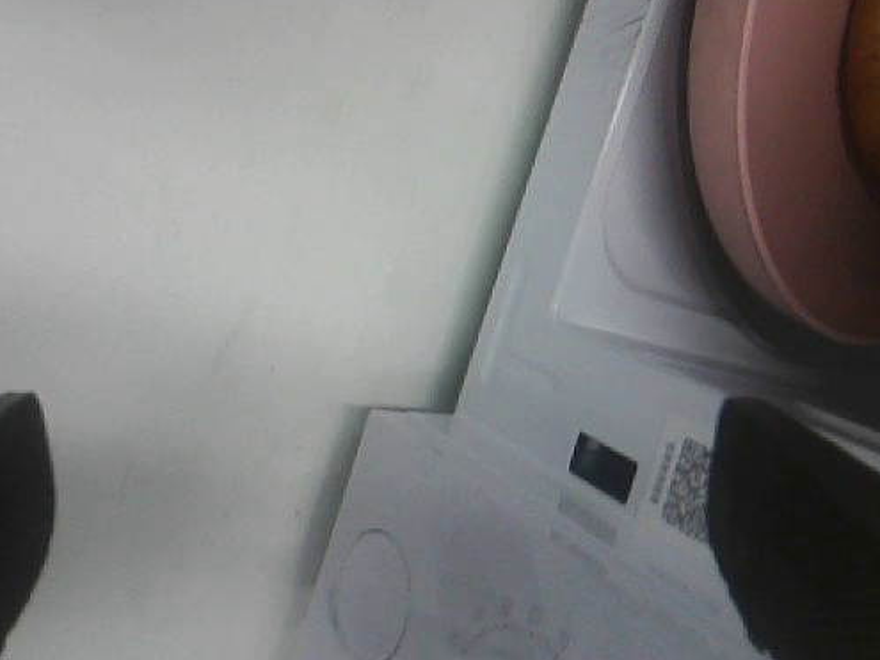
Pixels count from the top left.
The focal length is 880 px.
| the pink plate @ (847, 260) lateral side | right |
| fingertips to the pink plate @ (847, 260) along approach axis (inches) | 7.3 |
